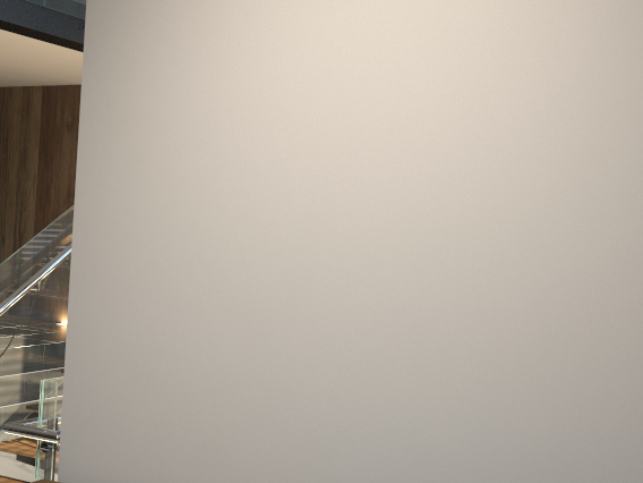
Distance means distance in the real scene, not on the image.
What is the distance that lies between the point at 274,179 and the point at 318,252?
0.42 ft

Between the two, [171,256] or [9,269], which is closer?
[171,256]

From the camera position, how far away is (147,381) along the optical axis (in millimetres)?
1579

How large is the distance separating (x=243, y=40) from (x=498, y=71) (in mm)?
396

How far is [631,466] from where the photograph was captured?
128 centimetres

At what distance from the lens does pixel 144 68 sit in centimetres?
159

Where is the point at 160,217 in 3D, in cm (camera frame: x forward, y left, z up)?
(157, 26, 4)

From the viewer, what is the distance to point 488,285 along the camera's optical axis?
1354mm

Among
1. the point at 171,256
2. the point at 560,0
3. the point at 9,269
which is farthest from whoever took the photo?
the point at 9,269

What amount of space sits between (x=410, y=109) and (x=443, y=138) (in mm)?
64

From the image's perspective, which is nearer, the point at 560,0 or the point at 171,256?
the point at 560,0

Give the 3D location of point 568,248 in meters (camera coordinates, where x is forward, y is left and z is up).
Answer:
(1.31, -0.31, -0.01)

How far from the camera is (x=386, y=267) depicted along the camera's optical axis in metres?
1.41

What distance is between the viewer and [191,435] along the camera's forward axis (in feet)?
5.07

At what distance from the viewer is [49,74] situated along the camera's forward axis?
33.8 feet

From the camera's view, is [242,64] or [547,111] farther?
[242,64]

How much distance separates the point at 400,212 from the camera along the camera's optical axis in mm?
1406

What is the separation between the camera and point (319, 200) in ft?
4.78

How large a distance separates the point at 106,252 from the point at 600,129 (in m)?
0.78

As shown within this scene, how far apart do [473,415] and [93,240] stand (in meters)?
0.67

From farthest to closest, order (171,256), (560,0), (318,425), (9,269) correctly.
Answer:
(9,269)
(171,256)
(318,425)
(560,0)

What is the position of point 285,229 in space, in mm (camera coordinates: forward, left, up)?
(1480, 53, 18)

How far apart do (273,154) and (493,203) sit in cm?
34
